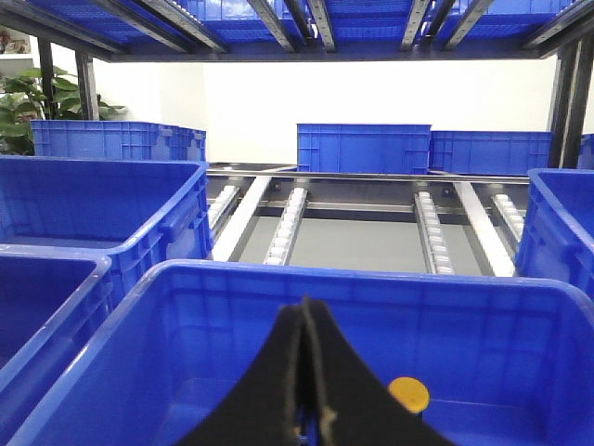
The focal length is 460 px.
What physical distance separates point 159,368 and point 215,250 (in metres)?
0.344

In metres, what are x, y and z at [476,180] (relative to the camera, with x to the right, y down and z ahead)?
(0.444, -0.077, 1.116)

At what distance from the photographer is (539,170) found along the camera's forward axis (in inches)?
29.12

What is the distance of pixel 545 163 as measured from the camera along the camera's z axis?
1753 mm

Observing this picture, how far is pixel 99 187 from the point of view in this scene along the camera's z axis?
84.3cm

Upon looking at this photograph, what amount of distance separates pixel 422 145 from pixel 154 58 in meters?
1.359

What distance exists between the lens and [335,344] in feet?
0.298

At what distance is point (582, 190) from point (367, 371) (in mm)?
788

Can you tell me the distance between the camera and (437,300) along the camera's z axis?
46.4cm

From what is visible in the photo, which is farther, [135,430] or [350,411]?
[135,430]

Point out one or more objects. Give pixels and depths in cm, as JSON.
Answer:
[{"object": "yellow button", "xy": [408, 395], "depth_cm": 43.1}, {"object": "roller conveyor", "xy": [289, 224], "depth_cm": 97.1}, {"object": "blue crate", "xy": [445, 280], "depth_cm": 45.7}]

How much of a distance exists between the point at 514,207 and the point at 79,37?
173.6cm

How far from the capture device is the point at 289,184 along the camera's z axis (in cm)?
116.0

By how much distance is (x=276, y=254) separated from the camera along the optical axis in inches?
33.16

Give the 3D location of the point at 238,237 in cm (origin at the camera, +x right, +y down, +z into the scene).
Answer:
(-10.5, 4.7, 86.8)

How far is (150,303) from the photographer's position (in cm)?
46.6

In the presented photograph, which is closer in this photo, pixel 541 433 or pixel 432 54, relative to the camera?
pixel 541 433

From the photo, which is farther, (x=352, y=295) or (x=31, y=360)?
(x=352, y=295)
